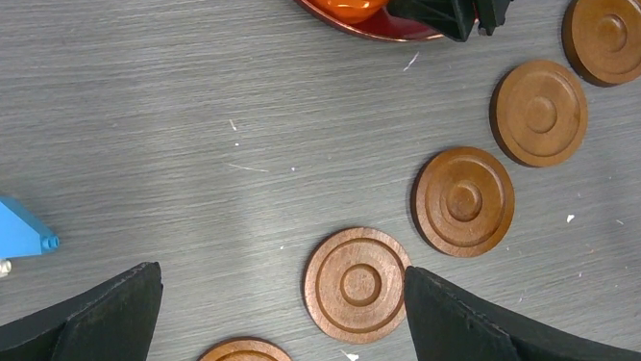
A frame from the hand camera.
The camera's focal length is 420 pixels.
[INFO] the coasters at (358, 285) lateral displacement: 2.7 in right
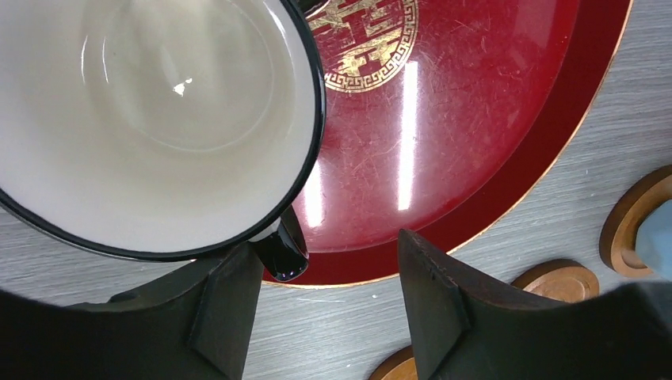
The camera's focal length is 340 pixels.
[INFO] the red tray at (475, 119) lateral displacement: 3.6 in right
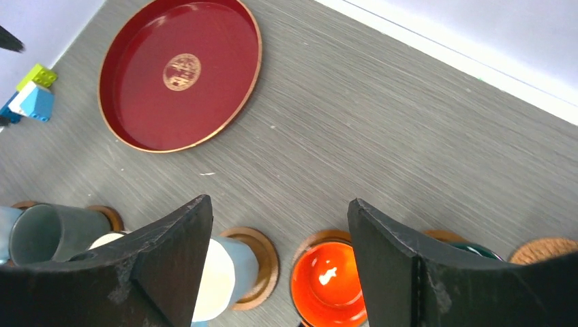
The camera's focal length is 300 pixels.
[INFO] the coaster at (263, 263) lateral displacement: 1.0 in left
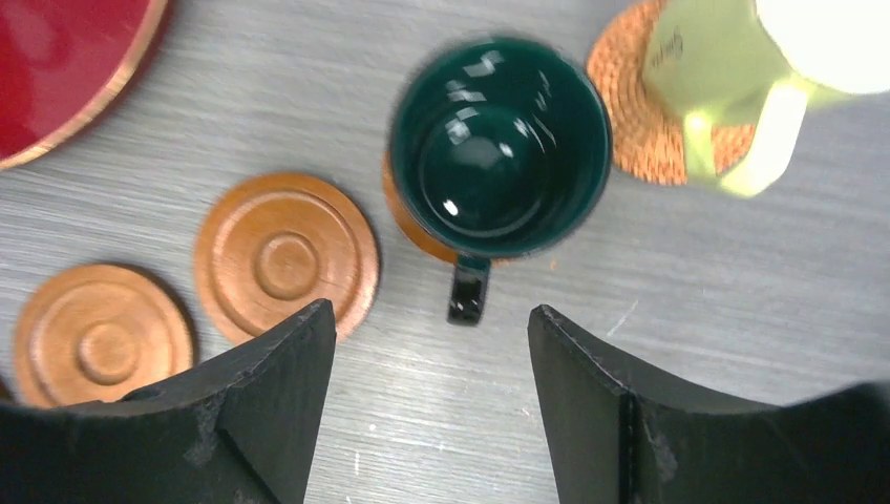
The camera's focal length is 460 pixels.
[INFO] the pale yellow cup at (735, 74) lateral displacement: 4.6 in right
